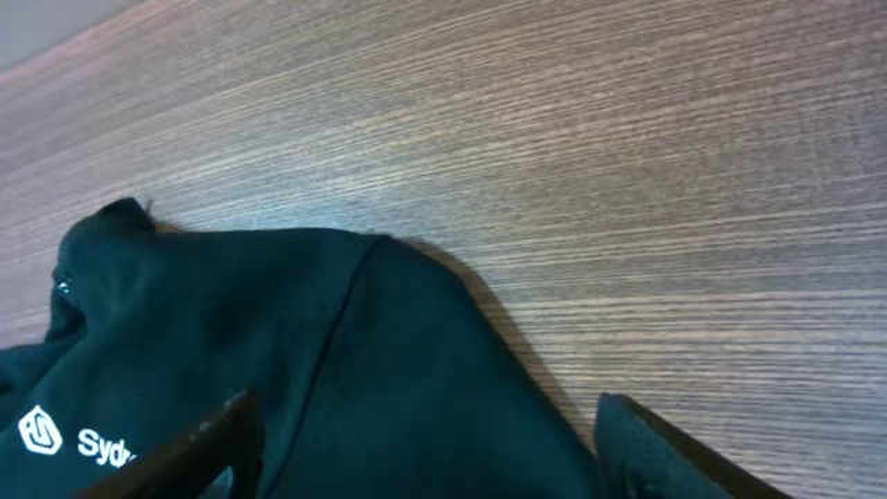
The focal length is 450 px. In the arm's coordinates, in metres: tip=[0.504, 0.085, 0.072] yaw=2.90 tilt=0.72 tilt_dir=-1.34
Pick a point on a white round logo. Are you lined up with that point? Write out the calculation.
White round logo: at (38, 430)
Going straight down, the gripper lands at: (514, 383)
Error right in the picture ≈ -0.221 m
Error up in the picture ≈ -0.030 m
Picture right, in the arm's axes = (cos(yaw), sin(yaw)) = (cos(2.90), sin(2.90)) = (-0.971, 0.239)
Picture up, in the arm's axes = (-sin(yaw), cos(yaw)) = (-0.239, -0.971)
Move = error right × picture right + error up × picture up = -0.221 × (-0.971, 0.239) + (-0.030) × (-0.239, -0.971) = (0.222, -0.024) m
Target = tip + move = (0.504, 0.085) + (0.222, -0.024) = (0.726, 0.061) m
Distance to move = √(0.222² + (-0.024)²) = 0.223 m
Lined up (within 0.02 m)? 0.223 ≥ 0.02, so no
